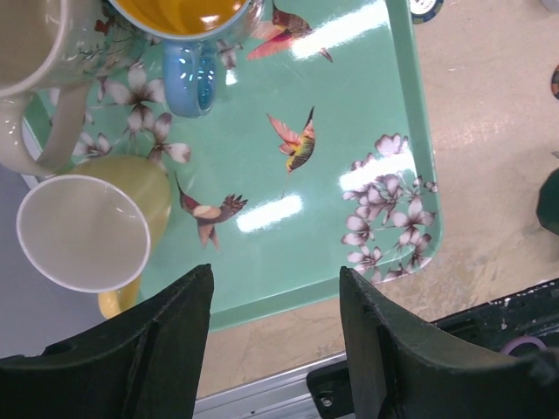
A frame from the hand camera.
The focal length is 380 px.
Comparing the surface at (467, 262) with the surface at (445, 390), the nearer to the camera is the surface at (445, 390).
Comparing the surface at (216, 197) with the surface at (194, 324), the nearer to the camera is the surface at (194, 324).
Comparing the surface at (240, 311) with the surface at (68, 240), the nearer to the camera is the surface at (68, 240).
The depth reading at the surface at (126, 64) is 282 mm.
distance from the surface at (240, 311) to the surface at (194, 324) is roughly 269 mm
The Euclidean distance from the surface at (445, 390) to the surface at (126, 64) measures 301 mm.
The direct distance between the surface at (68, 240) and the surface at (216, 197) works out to 122 mm.
